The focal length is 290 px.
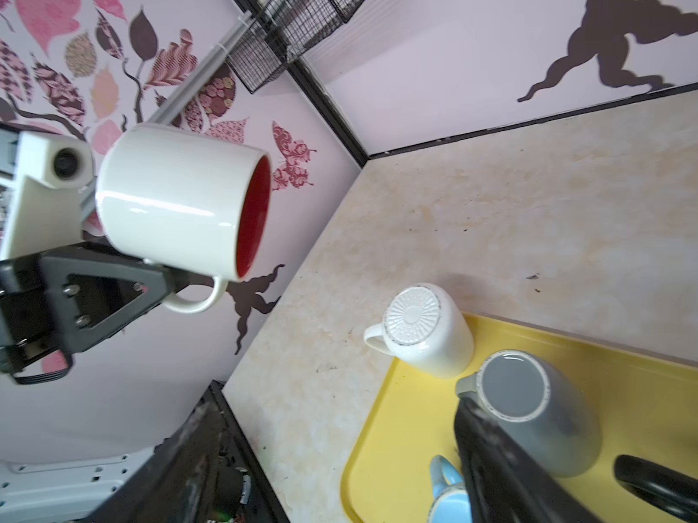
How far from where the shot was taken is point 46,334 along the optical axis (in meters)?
0.193

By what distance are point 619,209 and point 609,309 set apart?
12.8 centimetres

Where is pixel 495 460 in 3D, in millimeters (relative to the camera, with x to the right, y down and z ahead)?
(37, 47, 77)

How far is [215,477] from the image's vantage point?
9.9 cm

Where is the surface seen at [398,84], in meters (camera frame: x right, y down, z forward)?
(0.112, -0.384, 0.673)

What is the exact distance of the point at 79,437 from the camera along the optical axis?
0.592 meters

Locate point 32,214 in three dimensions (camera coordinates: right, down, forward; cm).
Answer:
(-20.8, -2.9, 18.2)

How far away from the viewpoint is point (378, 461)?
376mm

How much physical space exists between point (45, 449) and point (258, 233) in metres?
0.723

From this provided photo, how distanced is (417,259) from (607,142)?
0.306 meters

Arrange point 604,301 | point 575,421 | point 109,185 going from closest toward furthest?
point 109,185
point 575,421
point 604,301

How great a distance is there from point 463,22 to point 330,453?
0.693 meters

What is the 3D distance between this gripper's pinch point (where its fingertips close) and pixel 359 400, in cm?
37.8

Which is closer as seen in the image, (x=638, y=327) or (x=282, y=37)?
(x=638, y=327)

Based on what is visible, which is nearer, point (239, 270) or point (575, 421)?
point (239, 270)

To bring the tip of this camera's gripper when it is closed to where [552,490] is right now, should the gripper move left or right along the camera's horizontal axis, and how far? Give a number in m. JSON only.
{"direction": "right", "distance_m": 0.046}

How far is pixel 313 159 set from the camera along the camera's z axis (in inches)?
32.72

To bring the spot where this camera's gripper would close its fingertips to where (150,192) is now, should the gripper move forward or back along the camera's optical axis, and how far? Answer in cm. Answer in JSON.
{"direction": "forward", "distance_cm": 6.1}

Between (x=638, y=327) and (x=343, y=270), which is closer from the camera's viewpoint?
(x=638, y=327)

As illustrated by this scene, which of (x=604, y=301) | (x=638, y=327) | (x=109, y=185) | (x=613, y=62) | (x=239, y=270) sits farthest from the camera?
(x=613, y=62)

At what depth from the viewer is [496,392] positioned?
246mm

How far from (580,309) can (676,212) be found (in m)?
0.138

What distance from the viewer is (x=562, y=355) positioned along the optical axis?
31.8 cm

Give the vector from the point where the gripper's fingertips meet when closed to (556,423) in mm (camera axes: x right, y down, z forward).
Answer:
(154, 63, 128)

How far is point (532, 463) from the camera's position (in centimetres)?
7.2

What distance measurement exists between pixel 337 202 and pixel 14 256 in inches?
29.65

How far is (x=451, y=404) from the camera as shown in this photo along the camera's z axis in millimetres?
361
